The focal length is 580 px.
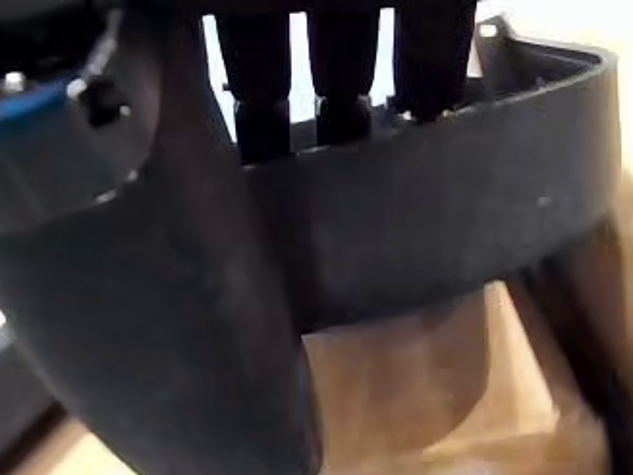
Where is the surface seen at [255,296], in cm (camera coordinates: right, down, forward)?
(-0.8, 0.7, 7.2)

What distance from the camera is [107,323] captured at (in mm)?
65

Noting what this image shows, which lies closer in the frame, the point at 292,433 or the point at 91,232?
the point at 91,232

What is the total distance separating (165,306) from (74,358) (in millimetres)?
13

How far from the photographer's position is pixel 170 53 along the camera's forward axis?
59 mm

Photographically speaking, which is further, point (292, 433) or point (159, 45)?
point (292, 433)

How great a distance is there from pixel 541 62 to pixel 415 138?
61 millimetres

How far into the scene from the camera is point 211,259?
2.57 inches

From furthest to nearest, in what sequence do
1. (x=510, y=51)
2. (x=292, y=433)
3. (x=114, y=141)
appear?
(x=510, y=51) → (x=292, y=433) → (x=114, y=141)

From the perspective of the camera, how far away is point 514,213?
0.098 m

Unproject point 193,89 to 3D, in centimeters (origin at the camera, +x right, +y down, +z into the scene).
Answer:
(-1.3, -1.6, 6.2)

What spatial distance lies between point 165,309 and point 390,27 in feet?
0.205

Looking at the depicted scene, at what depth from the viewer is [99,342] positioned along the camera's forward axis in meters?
0.066

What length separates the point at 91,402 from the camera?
71 millimetres

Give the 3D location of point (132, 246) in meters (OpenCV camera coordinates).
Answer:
(-0.019, 0.001, 0.060)

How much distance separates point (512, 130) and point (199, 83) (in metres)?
0.054

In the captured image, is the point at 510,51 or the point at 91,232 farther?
the point at 510,51

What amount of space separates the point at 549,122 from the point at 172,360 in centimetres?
7.0

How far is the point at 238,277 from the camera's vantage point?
69 millimetres

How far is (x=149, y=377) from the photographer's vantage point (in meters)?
0.070

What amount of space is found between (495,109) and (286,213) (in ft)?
0.120

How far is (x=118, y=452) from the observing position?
79mm

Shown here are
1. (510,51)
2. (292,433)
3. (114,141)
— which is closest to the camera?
(114,141)
